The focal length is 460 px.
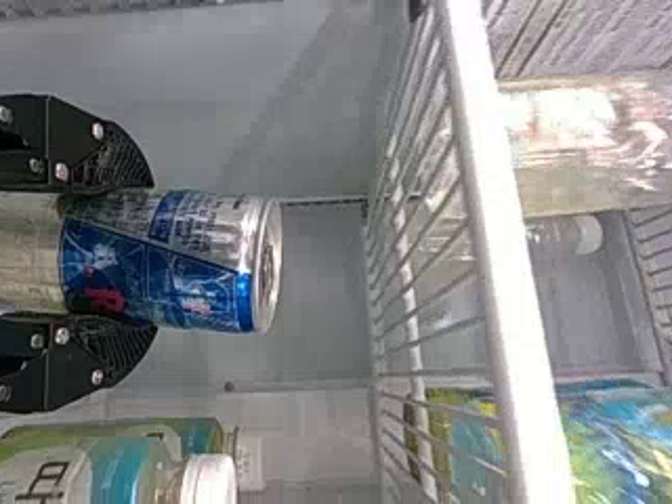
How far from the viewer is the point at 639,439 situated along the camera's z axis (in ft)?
0.581

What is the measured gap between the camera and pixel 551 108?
19.2cm

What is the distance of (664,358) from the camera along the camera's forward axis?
1.541 ft

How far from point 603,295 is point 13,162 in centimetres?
54.5

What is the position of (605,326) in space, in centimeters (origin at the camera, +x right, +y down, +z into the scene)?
(28.1, 7.8, 50.0)

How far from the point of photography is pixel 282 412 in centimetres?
44.4

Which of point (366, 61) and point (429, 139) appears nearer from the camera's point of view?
point (429, 139)

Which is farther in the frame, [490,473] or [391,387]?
[391,387]

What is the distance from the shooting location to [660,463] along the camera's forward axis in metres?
0.172

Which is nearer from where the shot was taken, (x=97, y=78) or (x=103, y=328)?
(x=103, y=328)

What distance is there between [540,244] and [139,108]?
293 mm

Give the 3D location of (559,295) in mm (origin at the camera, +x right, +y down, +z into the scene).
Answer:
(237, 46, 507)

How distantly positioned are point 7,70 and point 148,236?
0.186m

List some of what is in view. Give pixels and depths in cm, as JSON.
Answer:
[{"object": "can", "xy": [190, 259], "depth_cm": 15.3}]

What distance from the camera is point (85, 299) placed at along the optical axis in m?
0.147

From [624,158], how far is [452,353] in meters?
0.327

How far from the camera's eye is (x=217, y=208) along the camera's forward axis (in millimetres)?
160

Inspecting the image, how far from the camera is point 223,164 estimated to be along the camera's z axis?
1.262ft
